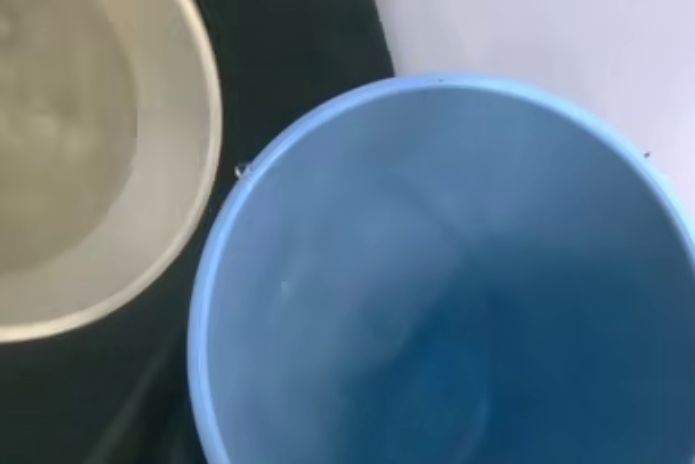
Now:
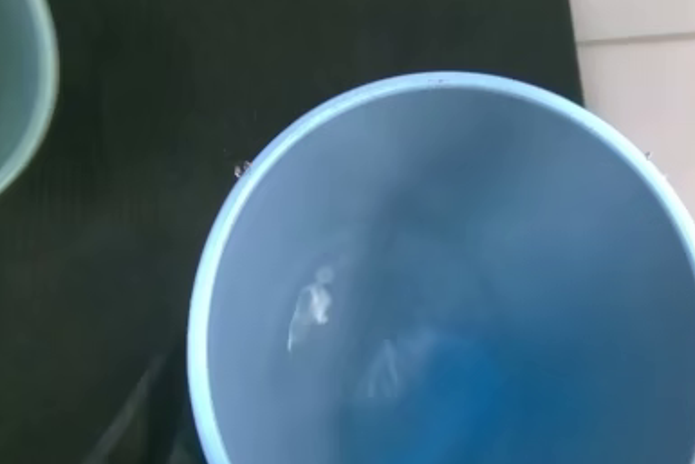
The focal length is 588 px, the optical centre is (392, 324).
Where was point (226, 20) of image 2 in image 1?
out of view
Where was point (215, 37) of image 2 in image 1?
out of view
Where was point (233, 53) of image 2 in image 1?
out of view
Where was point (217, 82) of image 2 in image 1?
out of view
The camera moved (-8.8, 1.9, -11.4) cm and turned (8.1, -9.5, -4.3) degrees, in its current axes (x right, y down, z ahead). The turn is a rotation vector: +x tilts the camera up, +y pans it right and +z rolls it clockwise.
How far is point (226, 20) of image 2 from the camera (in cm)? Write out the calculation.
In image 1: out of view, so can't triangulate
Estimated depth: about 23.1 cm
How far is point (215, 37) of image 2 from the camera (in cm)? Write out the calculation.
In image 1: out of view, so can't triangulate
Estimated depth: about 22.9 cm
